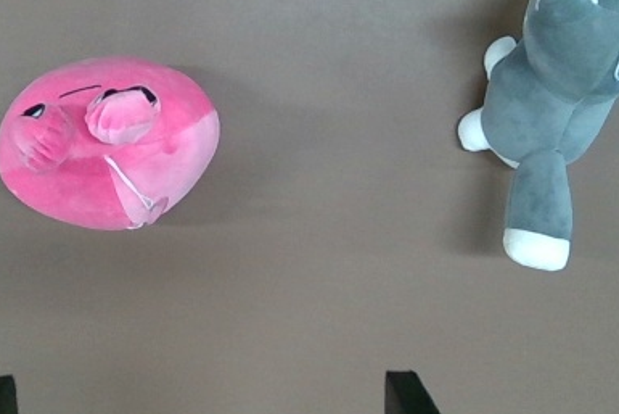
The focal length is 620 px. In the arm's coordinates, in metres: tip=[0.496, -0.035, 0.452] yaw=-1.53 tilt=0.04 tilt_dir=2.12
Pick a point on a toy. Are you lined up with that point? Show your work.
Toy: pixel (610, 18)
Spot straight below the gripper: (245, 154)
Offset right in the picture: about 0.265 m
Offset up in the picture: about 0.115 m
Picture right, in the arm's axes = (cos(yaw), sin(yaw)) = (cos(-1.53), sin(-1.53)) = (0.041, -0.999)
Picture up, in the arm's axes = (-sin(yaw), cos(yaw)) = (0.999, 0.041)
Move = offset right * picture right + offset up * picture up = 0.265 * (0.041, -0.999) + 0.115 * (0.999, 0.041) = (0.126, -0.260) m
New position = tip + move = (0.496, -0.035) + (0.126, -0.260) = (0.622, -0.295) m
Length of the move = sqrt(0.126^2 + (-0.260)^2) = 0.289 m
Lined up (within 0.02 m)? 0.289 >= 0.02, so no
